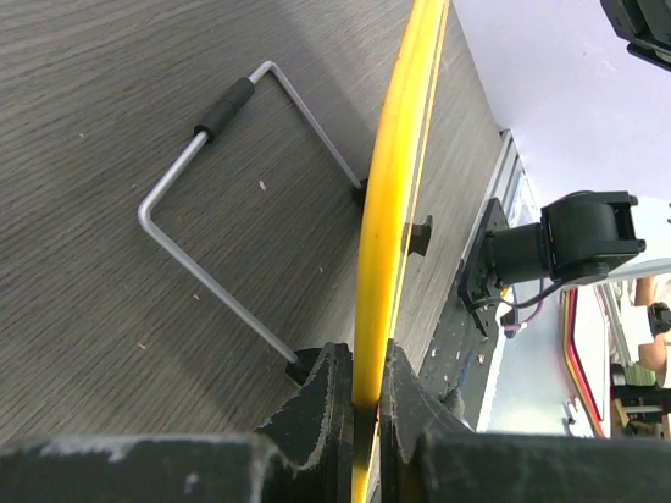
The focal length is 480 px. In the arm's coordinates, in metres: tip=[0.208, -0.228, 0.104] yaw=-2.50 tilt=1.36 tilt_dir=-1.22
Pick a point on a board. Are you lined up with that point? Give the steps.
Board: at (403, 128)
Where the gripper would land if it went straight down: (176, 383)
Gap right in the picture: about -0.064 m, ignoring height (the point only appears right of the landing spot because of the viewpoint)
Gap up in the picture: about 0.018 m
Picture right, in the arm's axes = (cos(yaw), sin(yaw)) = (cos(-2.50), sin(-2.50)) = (-0.801, -0.598)
Picture up, in the arm's axes = (-sin(yaw), cos(yaw)) = (0.598, -0.801)
Move = gap right * picture right + gap up * picture up = -0.064 * (-0.801, -0.598) + 0.018 * (0.598, -0.801) = (0.062, 0.024) m
Goal = tip + move = (0.208, -0.228) + (0.062, 0.024) = (0.270, -0.204) m
Distance to move = sqrt(0.062^2 + 0.024^2) = 0.066 m
Lined up (within 0.02 m)? 0.066 >= 0.02, so no
